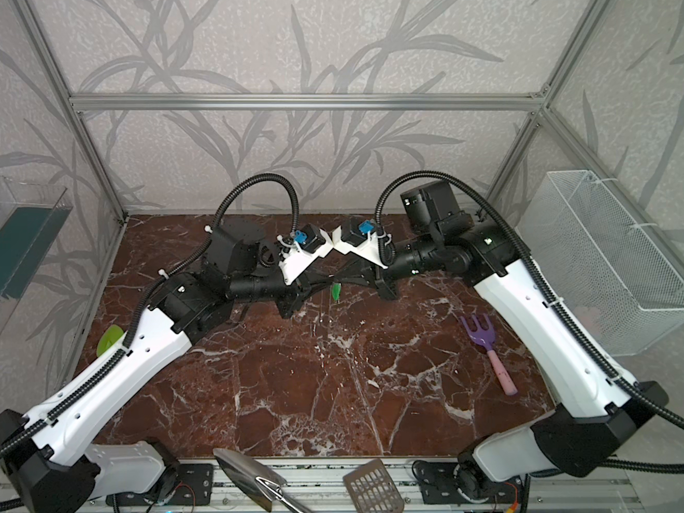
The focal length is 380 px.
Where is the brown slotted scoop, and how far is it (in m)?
(375, 495), 0.727 m
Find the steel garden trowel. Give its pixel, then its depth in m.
(263, 486), 0.738 m
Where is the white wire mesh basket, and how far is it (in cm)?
(625, 297), 62.3 cm
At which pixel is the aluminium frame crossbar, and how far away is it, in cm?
(81, 101), 95.0 cm
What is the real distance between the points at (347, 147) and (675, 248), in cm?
72.6
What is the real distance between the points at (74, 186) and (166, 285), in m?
0.709
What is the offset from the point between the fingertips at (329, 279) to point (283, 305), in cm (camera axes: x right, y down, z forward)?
-7.8, 3.6, -6.0
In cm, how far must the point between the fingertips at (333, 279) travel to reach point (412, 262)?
14.2
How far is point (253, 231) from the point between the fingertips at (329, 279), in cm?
19.4
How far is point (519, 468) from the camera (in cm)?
56.8
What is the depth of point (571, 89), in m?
0.911
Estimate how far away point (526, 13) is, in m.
0.835
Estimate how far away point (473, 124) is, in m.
1.047
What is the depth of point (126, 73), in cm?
92.3
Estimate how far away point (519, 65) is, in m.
0.918
